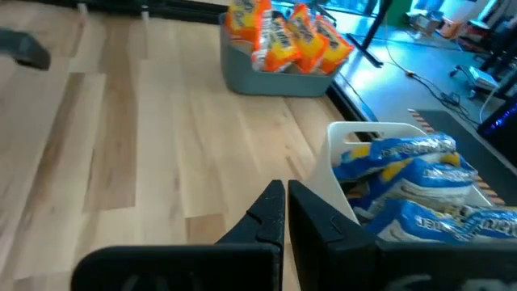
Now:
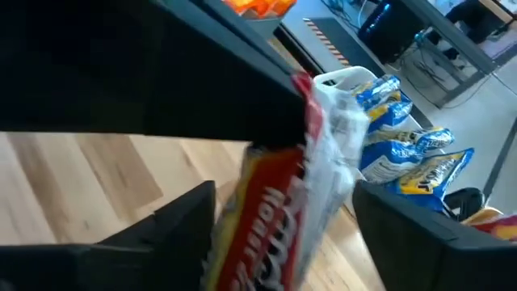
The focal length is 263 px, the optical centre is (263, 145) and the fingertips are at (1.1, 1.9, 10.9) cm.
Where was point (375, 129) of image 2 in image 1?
[393, 186]
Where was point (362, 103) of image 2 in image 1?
[379, 152]
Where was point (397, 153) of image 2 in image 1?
[416, 220]
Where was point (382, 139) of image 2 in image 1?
[395, 197]
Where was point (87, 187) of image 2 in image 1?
[77, 180]
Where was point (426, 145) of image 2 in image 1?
[478, 225]
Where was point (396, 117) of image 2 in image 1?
[431, 177]
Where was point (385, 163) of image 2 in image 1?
[398, 233]
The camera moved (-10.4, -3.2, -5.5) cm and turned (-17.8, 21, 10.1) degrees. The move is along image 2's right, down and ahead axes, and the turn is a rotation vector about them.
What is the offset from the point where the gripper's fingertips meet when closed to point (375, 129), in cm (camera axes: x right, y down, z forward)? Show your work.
Match in image 1: (393, 186)
Lens distortion: small
Without the rotation = (393, 186) rotated by (17.8, -21, -10.1) degrees = (286, 90)
Disparity in x = 286 - 375 = -89 px
Pixels from centre = 286 - 263 = 23 px
Depth = (focal length * move right - pixels from centre * move ahead) / disparity = (263 * (-10.4) - 23 * (-5.5)) / (-89) = (-2735.2 - (-126.5)) / (-89) = -2608.7 / (-89) = 29.3 cm
Right of the camera = (x - centre x) * depth / focal length = (375 - 263) * 29.3 / 263 = 12.5 cm
Down from the camera = (y - centre y) * depth / focal length = (129 - 145) * 29.3 / 263 = -1.8 cm
From the fingertips = (right, down, depth) - fingertips = (12.5, -1.8, 29.3) - (1.1, 1.9, 10.9) = (11.4, -3.7, 18.4) cm
Between the fingers? no
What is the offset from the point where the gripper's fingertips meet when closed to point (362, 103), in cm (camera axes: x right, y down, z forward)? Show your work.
Match in image 1: (379, 152)
Lens distortion: small
Without the rotation = (379, 152) rotated by (17.8, -21, -10.1) degrees = (271, 59)
Disparity in x = 271 - 362 = -91 px
Pixels from centre = 271 - 263 = 8 px
Depth = (focal length * move right - pixels from centre * move ahead) / disparity = (263 * (-10.4) - 8 * (-5.5)) / (-91) = (-2735.2 - (-44)) / (-91) = -2691.2 / (-91) = 29.6 cm
Right of the camera = (x - centre x) * depth / focal length = (362 - 263) * 29.6 / 263 = 11.1 cm
Down from the camera = (y - centre y) * depth / focal length = (103 - 145) * 29.6 / 263 = -4.7 cm
From the fingertips = (right, down, depth) - fingertips = (11.1, -4.7, 29.6) - (1.1, 1.9, 10.9) = (10.0, -6.6, 18.7) cm
Between the fingers? no
